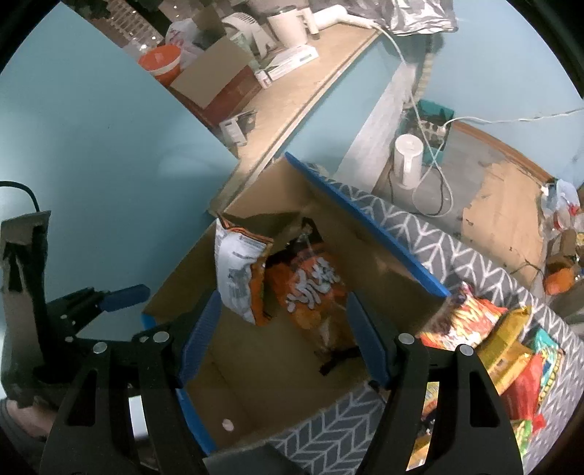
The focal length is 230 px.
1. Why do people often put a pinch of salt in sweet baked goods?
A little salt balances the sweetness and brings out the other flavours.
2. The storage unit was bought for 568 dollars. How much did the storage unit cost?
The storage unit cost 568 dollars.
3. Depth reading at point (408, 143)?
0.735 m.
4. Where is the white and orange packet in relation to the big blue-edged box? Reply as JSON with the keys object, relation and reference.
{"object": "white and orange packet", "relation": "in", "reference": "big blue-edged box"}
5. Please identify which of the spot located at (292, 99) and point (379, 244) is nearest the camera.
Point (379, 244).
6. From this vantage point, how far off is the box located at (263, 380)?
0.267 m.
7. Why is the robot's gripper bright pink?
It isn't pink; it's black.
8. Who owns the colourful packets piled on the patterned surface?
Can't tell from the photo.
